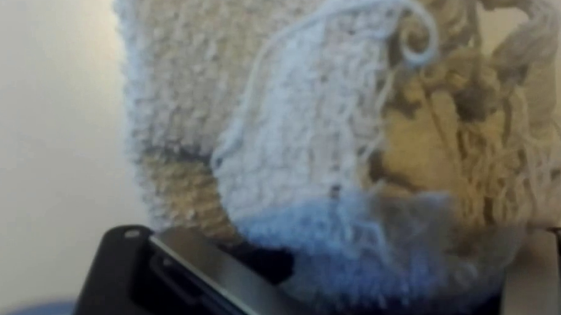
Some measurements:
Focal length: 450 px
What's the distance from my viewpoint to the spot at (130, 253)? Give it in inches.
approx. 3.9 in
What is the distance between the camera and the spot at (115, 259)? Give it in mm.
approx. 97 mm
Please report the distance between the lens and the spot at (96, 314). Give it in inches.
approx. 3.2 in
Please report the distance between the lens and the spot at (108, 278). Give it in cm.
approx. 9.1 cm
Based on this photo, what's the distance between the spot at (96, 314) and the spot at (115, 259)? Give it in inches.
approx. 0.7 in
